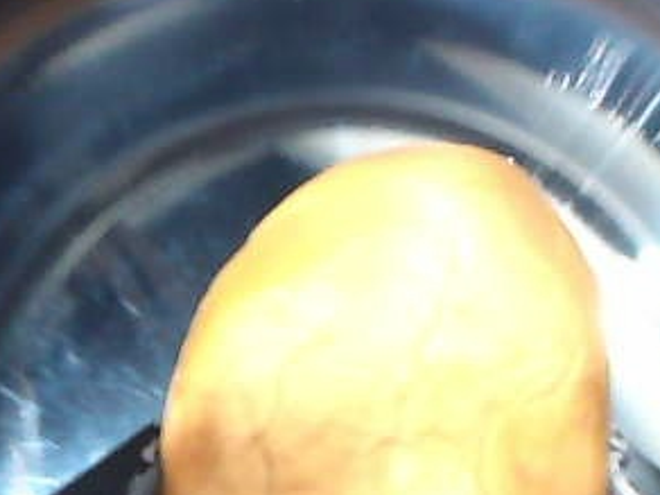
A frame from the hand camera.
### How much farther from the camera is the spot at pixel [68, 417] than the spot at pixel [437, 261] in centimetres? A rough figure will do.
9

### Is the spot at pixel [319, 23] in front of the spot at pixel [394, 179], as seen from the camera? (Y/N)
N

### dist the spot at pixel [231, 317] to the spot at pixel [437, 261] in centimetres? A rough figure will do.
2

